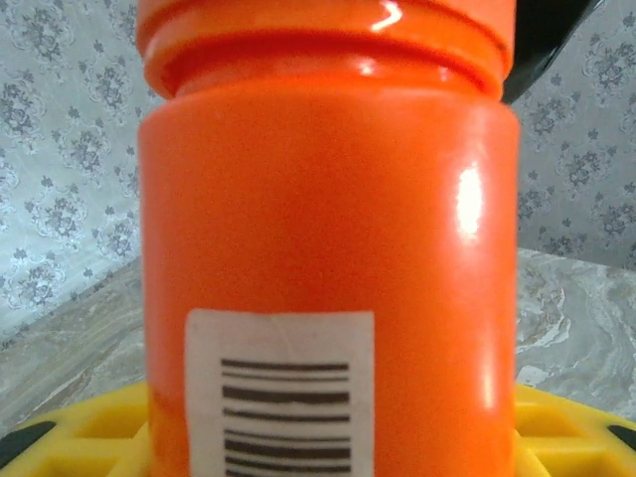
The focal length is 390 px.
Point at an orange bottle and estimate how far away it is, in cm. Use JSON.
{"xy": [328, 199], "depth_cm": 4.3}
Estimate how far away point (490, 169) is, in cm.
4.8
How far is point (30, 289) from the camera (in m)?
0.456
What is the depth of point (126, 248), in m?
0.560
